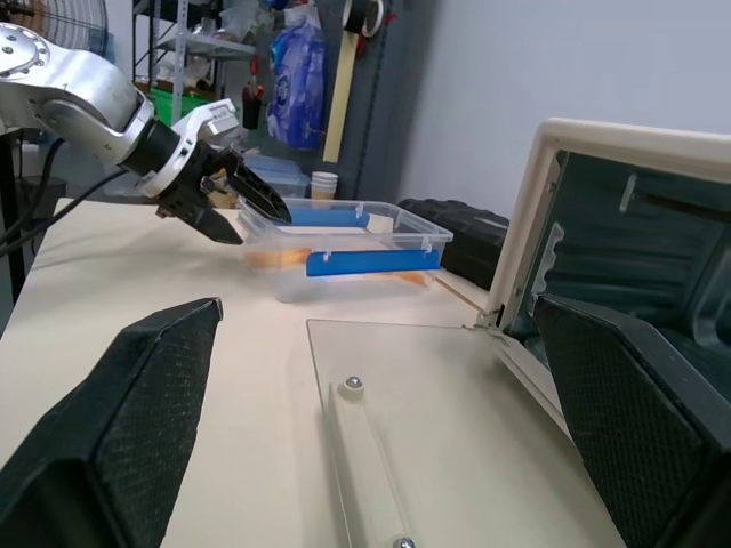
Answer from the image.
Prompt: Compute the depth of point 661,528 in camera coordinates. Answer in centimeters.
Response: 6.3

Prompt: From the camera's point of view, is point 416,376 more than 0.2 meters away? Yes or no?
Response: Yes.

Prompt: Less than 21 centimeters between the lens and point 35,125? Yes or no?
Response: No.

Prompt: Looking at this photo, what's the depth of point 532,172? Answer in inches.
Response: 12.3

